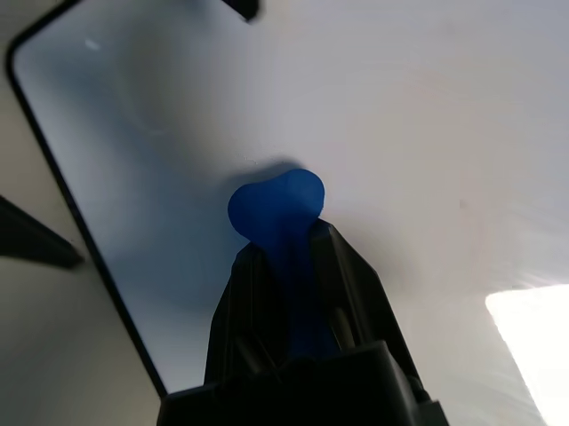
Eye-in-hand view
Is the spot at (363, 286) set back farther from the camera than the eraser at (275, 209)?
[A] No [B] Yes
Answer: A
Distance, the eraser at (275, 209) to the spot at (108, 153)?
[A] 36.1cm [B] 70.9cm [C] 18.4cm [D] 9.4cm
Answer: D
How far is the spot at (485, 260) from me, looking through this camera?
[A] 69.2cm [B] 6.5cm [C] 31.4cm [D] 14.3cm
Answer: D
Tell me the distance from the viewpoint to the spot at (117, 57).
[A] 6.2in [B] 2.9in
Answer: A
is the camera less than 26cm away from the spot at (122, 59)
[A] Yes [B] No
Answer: A
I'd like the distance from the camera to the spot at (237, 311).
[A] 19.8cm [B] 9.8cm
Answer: B
